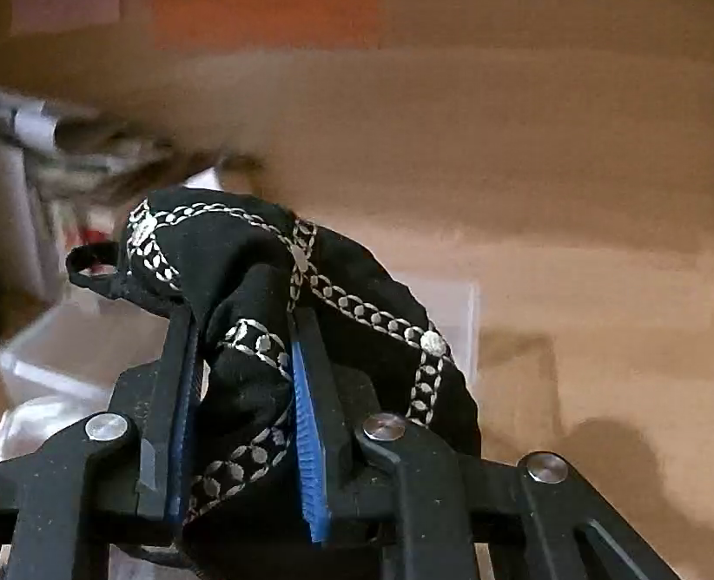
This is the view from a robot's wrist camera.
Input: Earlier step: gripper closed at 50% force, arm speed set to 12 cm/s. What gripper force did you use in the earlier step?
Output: 50% force
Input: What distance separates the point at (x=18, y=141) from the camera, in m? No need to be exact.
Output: 0.35
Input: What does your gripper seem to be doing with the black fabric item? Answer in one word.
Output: Grasping
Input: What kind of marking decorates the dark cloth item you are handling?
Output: Pale, chain-like embroidered bands
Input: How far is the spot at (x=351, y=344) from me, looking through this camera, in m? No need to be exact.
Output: 0.12
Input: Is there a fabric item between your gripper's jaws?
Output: Yes, there is.
